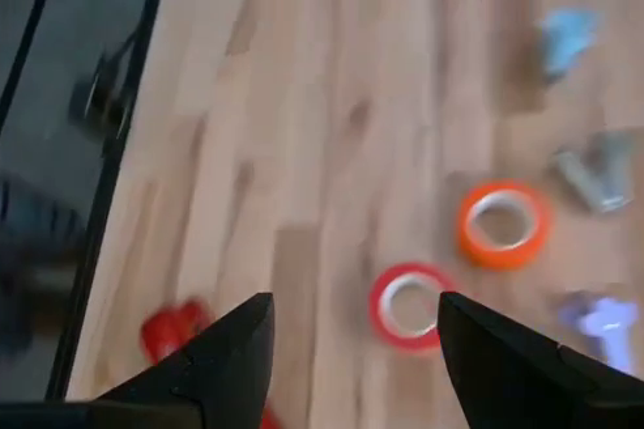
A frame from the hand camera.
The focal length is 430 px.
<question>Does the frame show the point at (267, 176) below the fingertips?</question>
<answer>No.</answer>
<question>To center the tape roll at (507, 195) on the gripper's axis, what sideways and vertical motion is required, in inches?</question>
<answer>Right 5 in and down 1 in.</answer>
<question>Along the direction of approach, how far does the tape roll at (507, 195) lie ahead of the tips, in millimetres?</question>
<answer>About 198 mm.</answer>
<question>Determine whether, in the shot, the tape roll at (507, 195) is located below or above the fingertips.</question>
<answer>Above.</answer>
